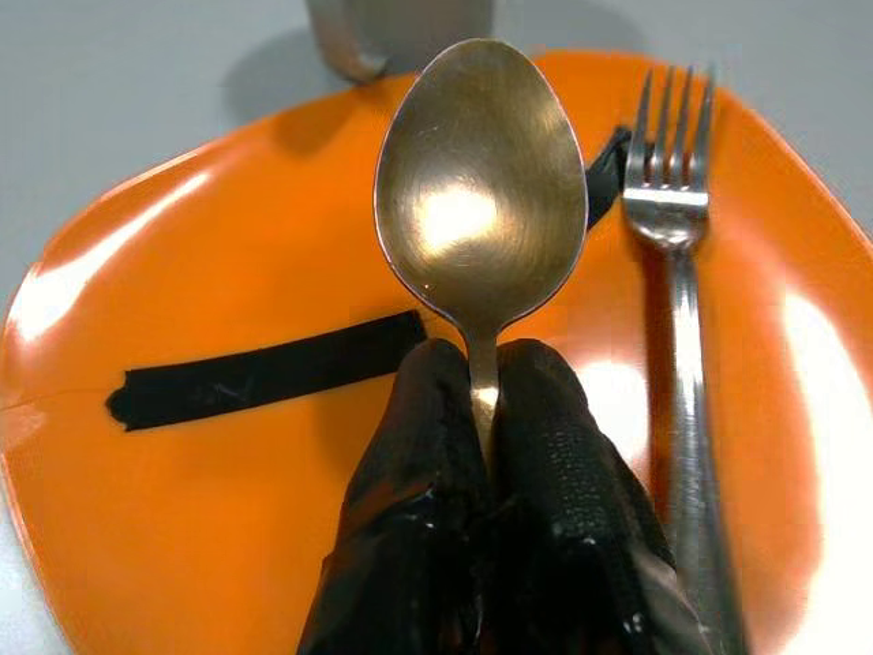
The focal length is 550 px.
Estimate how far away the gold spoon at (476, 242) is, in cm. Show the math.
True size ≈ 4.1 cm
Edge pixels: (374, 197), (565, 282)
Size in pixels = √((565 - 374)² + (282 - 197)²) = 209 px
Depth = focal length · true size / size in pixels = 550 · 4.1 / 209 = 10.8 cm
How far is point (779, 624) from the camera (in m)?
0.10
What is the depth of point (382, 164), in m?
0.11
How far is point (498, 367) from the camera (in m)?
0.10
